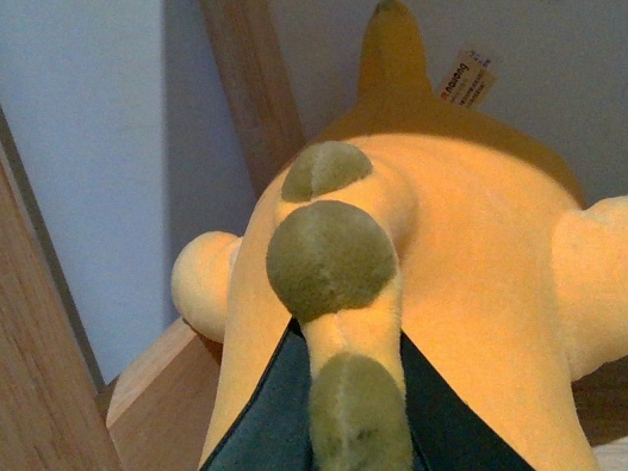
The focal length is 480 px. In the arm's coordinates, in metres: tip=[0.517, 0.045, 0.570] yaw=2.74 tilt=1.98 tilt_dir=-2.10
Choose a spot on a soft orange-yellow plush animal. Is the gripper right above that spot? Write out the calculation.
Soft orange-yellow plush animal: pixel (473, 255)
Going straight down, the gripper lands at: (330, 296)
Offset right in the image ≈ 0.036 m
Offset up in the image ≈ 0.015 m
Image right, in the arm's axes = (cos(yaw), sin(yaw)) = (cos(2.74), sin(2.74)) = (-0.920, 0.391)
Image up, in the arm's axes = (-sin(yaw), cos(yaw)) = (-0.391, -0.920)
Move = offset right × image right + offset up × image up = 0.036 × (-0.920, 0.391) + 0.015 × (-0.391, -0.920) = (-0.039, 0.000) m
Target = tip + move = (0.517, 0.045) + (-0.039, 0.000) = (0.478, 0.045) m
Distance to move = √((-0.039)² + 0.000²) = 0.039 m
Lined up (within 0.02 m)? 0.039 ≥ 0.02, so no
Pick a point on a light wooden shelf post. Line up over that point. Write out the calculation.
Light wooden shelf post: pixel (240, 42)
Going straight down, the gripper lands at: (330, 296)
Offset right in the image ≈ -0.013 m
Offset up in the image ≈ 0.195 m
Image right, in the arm's axes = (cos(yaw), sin(yaw)) = (cos(2.74), sin(2.74)) = (-0.920, 0.391)
Image up, in the arm's axes = (-sin(yaw), cos(yaw)) = (-0.391, -0.920)
Move = offset right × image right + offset up × image up = -0.013 × (-0.920, 0.391) + 0.195 × (-0.391, -0.920) = (-0.064, -0.184) m
Target = tip + move = (0.517, 0.045) + (-0.064, -0.184) = (0.453, -0.139) m
Distance to move = √((-0.064)² + (-0.184)²) = 0.195 m
Already lined up (within 0.02 m)? 0.195 ≥ 0.02, so no
